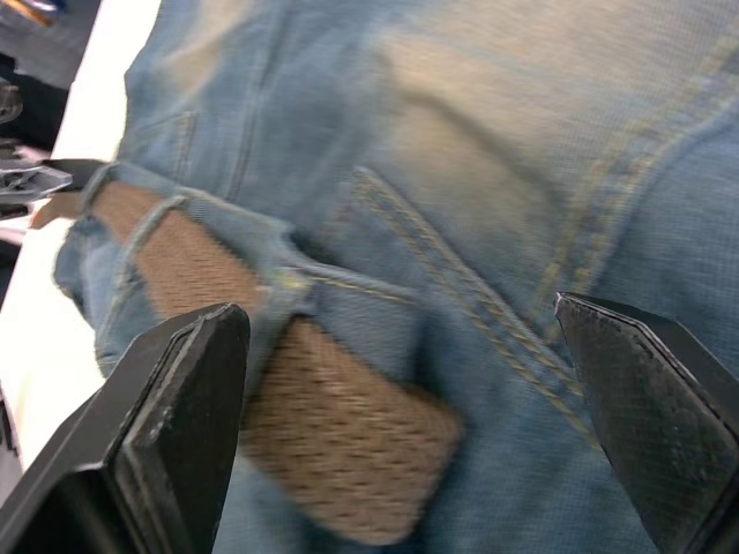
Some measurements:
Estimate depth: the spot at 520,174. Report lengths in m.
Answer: It's about 0.123 m away.
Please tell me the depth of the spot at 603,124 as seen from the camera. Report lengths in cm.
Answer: Looks like 11.1 cm.
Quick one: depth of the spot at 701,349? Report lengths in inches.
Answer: Maybe 2.7 in.
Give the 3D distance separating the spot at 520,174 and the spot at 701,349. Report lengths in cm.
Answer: 6.8 cm or so.
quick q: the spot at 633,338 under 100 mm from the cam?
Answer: yes
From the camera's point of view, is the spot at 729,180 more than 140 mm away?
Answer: no
